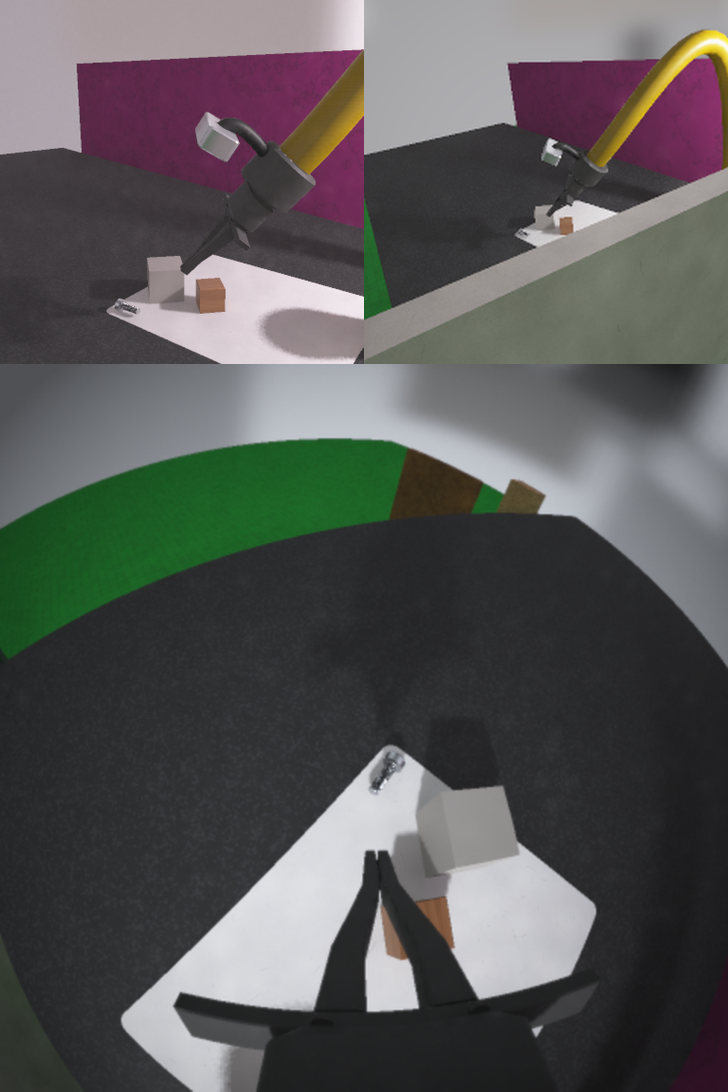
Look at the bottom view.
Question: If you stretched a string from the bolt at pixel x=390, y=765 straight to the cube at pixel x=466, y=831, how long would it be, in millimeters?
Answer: 72 mm.

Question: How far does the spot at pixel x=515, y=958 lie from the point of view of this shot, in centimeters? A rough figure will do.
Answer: 18 cm.

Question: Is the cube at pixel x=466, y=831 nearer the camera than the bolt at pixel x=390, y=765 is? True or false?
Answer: True.

